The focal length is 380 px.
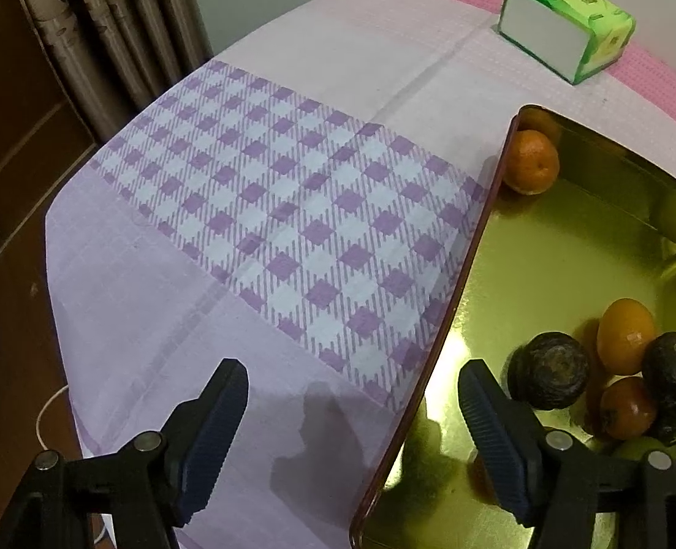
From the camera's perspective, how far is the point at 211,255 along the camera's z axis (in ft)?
0.657

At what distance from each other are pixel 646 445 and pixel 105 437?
0.270 m

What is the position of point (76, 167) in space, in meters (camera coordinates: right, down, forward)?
(-0.848, -0.339, 0.975)

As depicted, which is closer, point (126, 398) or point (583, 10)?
point (126, 398)

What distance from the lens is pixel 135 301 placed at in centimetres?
19.1

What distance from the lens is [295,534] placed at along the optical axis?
0.460 ft

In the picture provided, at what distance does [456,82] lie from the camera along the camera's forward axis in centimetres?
25.5

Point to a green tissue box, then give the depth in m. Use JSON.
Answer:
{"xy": [570, 29], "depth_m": 0.224}

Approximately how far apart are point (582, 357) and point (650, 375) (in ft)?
0.118

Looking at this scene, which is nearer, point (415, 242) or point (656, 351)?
point (656, 351)

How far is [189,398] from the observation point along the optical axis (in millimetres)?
168

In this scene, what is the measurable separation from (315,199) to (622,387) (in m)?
0.192

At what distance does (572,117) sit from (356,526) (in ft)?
1.014

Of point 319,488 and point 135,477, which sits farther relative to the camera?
point 319,488

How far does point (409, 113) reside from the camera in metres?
0.240

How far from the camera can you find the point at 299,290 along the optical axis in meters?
0.189

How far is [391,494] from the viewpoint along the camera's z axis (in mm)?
146

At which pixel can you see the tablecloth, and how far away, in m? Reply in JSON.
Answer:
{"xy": [258, 195], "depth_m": 0.215}

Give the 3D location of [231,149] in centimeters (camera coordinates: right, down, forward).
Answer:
(-7.1, -8.2, 23.3)
